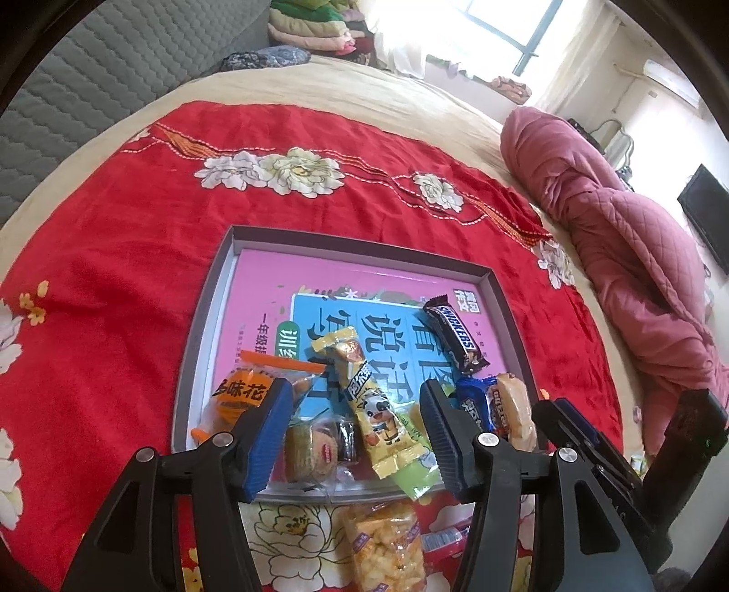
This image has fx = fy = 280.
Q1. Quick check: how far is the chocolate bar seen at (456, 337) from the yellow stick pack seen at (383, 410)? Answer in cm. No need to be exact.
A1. Around 11 centimeters

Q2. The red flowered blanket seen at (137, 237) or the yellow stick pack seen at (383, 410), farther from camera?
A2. The red flowered blanket

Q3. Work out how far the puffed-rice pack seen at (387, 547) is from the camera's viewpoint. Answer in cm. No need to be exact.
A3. Around 13 centimeters

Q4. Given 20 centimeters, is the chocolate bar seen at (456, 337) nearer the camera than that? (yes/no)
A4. No

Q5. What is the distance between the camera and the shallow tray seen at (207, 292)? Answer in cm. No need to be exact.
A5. Around 20 centimeters

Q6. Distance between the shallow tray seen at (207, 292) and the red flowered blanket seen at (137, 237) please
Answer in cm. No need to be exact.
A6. Around 13 centimeters

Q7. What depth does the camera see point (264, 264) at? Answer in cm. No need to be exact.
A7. Around 26 centimeters

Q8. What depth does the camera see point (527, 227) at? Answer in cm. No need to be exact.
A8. Around 44 centimeters

